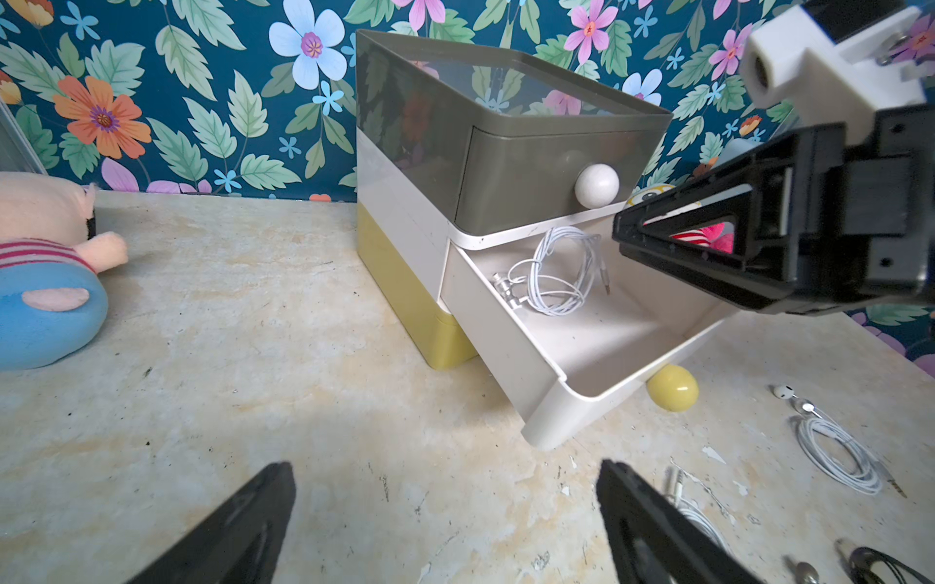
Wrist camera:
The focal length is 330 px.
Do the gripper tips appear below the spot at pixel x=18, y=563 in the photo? No.
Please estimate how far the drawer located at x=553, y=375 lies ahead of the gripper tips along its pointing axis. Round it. About 7 cm.
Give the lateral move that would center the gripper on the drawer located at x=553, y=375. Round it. From here, 5 cm right.
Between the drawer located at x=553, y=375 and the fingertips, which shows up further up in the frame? In the frame, the drawer located at x=553, y=375 appears further up.
